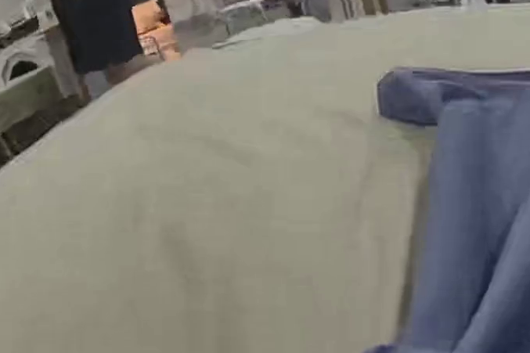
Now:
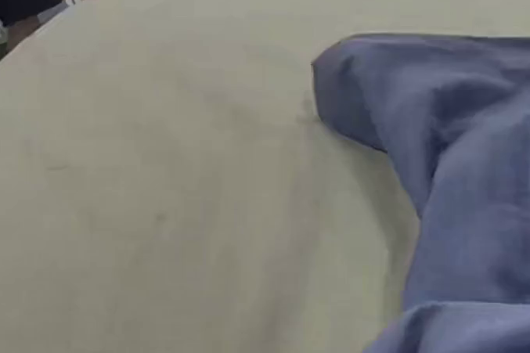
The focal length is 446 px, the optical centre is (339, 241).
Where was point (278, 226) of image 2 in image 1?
[366, 152]
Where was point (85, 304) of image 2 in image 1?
[249, 190]
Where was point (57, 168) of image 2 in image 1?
[201, 144]
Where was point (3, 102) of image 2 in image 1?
[120, 119]
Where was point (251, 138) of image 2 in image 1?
[343, 123]
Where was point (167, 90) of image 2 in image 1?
[276, 105]
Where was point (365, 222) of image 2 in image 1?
[414, 148]
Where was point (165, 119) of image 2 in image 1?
[280, 118]
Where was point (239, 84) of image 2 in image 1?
[328, 101]
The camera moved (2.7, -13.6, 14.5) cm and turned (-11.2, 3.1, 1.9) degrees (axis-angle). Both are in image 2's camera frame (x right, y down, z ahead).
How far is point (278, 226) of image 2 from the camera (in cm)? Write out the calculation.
In image 1: (366, 152)
Lens distortion: small
Corrected for the turn = (366, 152) rotated by (11.2, -3.1, -1.9) degrees = (338, 56)
Shift in y = 56 - 226 = -170 px
Pixels from centre = 56 - 241 = -185 px
Depth = (focal length × move down - pixels from centre × move ahead) / shift = (446 × (-13.6) - (-185) × 14.5) / (-170) = (-6065.6 - (-2682.5)) / (-170) = -3383.1 / (-170) = 19.9 cm
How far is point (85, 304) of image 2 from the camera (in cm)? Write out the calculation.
In image 1: (249, 190)
Lens distortion: too large to triangulate
Depth by eye ≈ 19.0 cm
